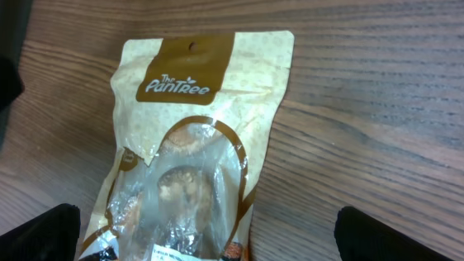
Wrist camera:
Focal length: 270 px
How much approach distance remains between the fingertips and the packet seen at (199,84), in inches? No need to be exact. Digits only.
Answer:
5
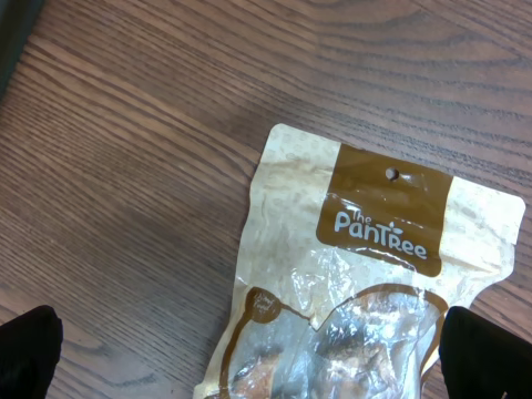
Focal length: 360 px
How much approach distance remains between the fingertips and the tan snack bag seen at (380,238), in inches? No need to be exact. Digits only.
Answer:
4
